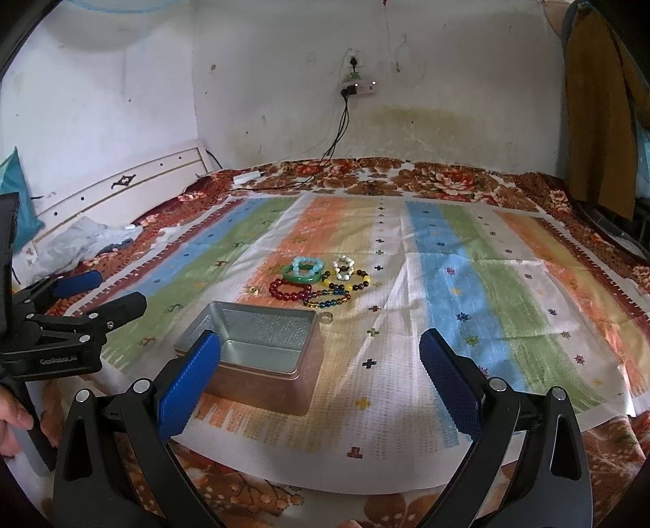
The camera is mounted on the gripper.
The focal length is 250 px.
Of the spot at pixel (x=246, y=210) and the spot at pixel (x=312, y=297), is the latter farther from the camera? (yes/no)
No
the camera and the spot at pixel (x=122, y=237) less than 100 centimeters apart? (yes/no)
Yes
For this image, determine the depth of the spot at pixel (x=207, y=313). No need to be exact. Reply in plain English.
The spot at pixel (x=207, y=313) sits about 28 centimeters away.
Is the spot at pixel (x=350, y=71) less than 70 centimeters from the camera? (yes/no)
No
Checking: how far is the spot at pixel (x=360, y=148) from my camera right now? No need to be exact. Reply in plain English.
The depth is 111 centimeters.
